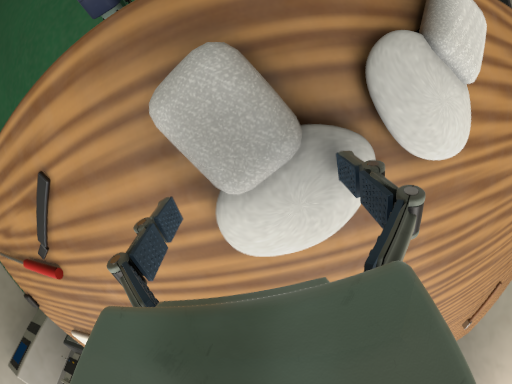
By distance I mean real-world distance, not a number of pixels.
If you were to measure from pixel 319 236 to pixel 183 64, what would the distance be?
7.89 inches

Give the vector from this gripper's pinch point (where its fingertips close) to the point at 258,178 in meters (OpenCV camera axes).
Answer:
(0.003, -0.007, -0.004)

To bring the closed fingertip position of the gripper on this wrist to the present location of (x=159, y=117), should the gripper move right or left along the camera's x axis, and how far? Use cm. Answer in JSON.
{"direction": "left", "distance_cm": 7.0}

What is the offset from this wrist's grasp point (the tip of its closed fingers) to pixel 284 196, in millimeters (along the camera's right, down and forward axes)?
(26, 7, 14)

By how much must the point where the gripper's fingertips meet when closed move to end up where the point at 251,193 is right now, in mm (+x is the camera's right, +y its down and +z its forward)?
(-3, 5, 16)

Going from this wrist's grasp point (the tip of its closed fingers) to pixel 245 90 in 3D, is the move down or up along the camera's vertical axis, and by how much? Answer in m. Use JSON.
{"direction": "up", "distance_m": 0.065}

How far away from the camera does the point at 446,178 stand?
214 millimetres

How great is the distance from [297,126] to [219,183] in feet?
0.24

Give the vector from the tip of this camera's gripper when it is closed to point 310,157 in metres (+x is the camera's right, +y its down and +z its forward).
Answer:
(0.047, -0.025, 0.002)

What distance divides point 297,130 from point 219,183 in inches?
2.86

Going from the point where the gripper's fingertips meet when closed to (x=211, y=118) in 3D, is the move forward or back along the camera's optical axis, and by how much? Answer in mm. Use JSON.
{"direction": "back", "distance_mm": 31}

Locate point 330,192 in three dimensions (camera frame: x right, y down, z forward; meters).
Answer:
(0.067, 0.000, 0.184)

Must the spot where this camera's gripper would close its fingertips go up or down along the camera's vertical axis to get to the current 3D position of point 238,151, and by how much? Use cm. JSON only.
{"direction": "up", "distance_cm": 2.6}

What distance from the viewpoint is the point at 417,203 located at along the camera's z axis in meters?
0.08

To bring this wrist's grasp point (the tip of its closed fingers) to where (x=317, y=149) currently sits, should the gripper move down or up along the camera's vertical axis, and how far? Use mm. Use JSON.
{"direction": "up", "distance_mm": 32}

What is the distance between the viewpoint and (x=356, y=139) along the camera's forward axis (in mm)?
172

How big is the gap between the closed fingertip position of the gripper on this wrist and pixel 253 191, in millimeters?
15

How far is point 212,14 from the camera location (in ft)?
0.46

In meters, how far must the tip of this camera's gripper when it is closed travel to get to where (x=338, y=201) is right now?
0.08

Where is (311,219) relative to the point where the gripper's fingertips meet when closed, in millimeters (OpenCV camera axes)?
(54, 29, 26)
